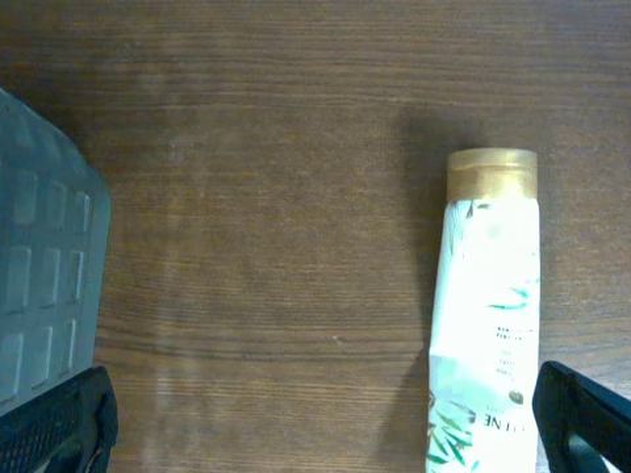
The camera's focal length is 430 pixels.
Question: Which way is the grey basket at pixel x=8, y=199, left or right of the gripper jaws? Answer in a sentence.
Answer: The answer is left.

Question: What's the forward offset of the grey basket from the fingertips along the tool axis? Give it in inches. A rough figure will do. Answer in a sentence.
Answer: I'd say 3 inches.

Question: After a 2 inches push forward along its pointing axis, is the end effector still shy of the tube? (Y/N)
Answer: Y

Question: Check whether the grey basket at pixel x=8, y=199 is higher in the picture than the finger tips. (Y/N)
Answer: Y.

